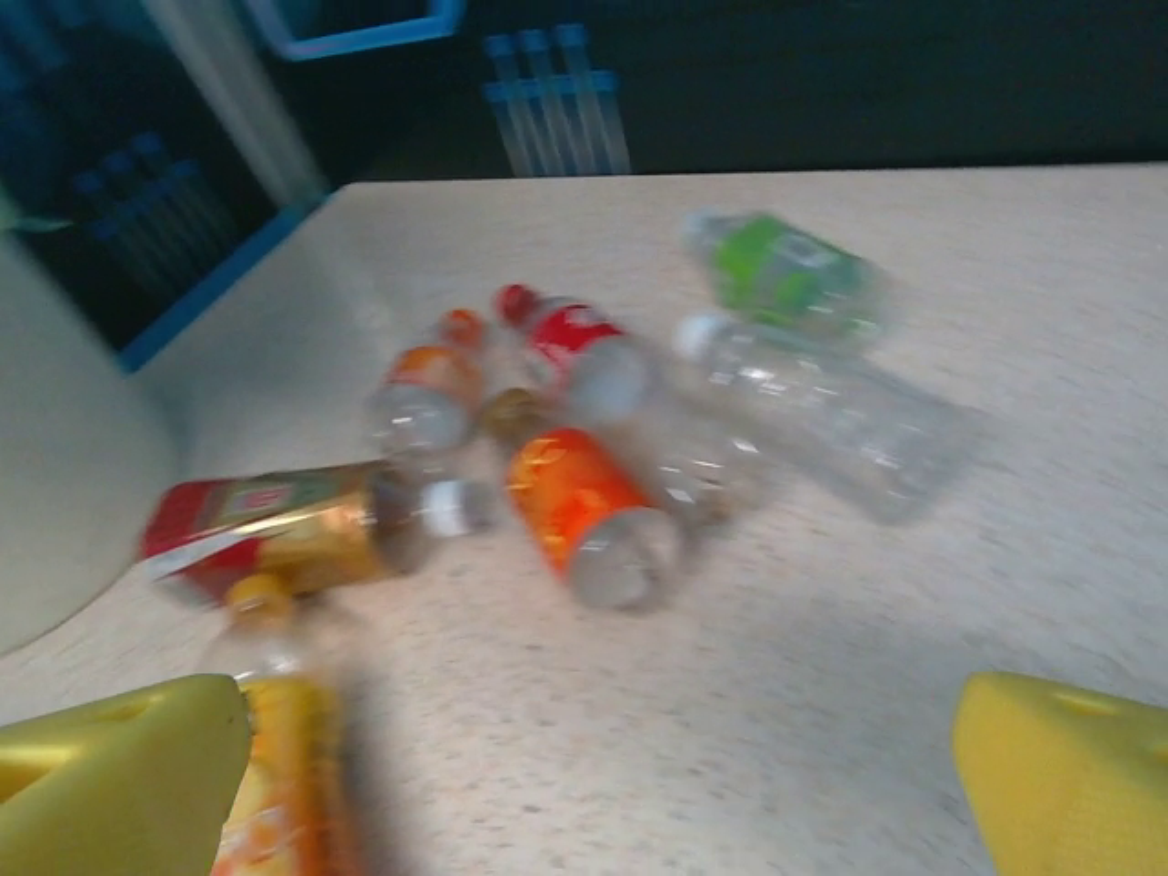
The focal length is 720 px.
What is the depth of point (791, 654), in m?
0.313
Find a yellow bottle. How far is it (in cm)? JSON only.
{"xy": [289, 829], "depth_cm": 25.9}
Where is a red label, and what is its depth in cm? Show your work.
Position in the image: (573, 327)
Opposite edges: (535, 367), (600, 313)
Apparent span = √((600 - 535)² + (367 - 313)²) = 85 px
True span ≈ 4.9 cm
Depth = focal length · true span / apparent span = 720 · 4.9 / 85 = 41.5 cm
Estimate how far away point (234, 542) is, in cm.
37.3
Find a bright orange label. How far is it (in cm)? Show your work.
Position in the image: (566, 484)
Opposite edges: (527, 523), (610, 458)
Apparent span = √((610 - 527)² + (523 - 458)²) = 105 px
True span ≈ 5.1 cm
Depth = focal length · true span / apparent span = 720 · 5.1 / 105 = 35.0 cm
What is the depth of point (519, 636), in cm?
35.6
